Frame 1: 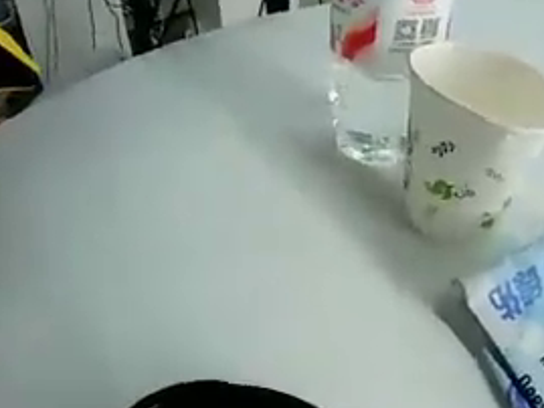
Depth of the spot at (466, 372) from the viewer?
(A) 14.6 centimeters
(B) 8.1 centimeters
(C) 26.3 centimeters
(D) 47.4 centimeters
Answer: A
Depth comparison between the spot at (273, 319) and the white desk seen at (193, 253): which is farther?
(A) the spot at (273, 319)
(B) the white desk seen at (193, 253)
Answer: B
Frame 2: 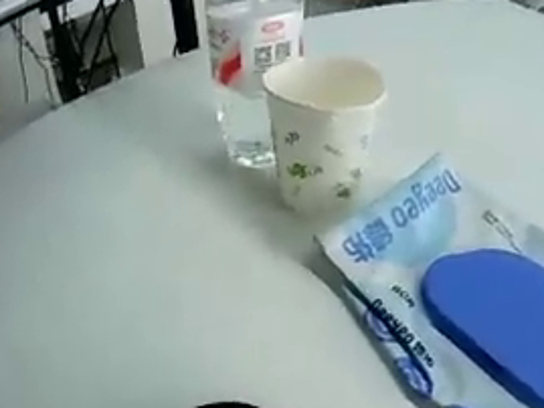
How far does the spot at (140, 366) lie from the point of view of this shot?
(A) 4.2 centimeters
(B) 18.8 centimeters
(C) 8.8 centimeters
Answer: B
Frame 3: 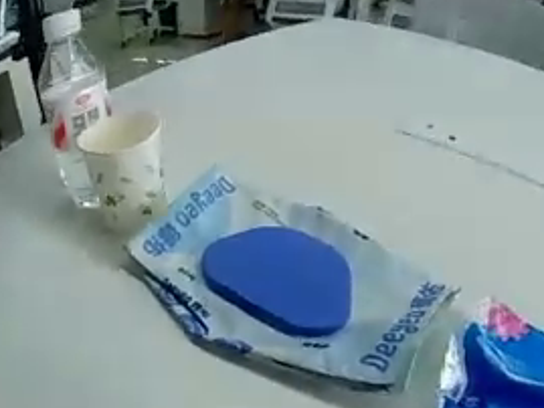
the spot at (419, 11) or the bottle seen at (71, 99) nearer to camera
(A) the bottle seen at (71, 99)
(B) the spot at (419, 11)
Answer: A
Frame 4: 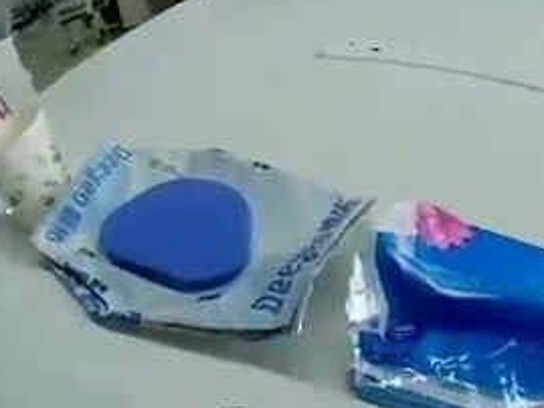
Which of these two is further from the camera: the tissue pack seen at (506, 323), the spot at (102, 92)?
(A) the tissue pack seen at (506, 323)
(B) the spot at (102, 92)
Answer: B
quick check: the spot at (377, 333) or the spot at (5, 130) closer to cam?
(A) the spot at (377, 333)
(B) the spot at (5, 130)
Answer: A
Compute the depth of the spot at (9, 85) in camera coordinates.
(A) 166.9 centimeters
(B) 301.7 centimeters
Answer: A
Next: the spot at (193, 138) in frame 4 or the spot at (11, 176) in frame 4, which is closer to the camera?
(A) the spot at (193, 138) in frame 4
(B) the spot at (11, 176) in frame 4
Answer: B
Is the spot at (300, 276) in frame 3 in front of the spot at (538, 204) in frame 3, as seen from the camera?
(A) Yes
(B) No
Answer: A
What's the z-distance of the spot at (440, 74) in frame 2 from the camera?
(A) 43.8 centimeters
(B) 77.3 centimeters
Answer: A
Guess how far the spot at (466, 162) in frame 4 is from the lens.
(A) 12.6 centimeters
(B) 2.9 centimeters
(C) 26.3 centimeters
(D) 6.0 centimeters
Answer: C
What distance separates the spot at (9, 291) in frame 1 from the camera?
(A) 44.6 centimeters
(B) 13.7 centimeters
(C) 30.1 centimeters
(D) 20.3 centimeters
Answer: D
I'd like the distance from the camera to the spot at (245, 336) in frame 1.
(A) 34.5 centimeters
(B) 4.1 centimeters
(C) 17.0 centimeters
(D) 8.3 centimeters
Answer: C
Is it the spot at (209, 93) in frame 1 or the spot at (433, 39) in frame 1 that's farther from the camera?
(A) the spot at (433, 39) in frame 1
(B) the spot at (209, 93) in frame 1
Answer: B
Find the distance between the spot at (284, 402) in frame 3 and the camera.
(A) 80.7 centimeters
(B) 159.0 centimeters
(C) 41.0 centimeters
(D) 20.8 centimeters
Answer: D
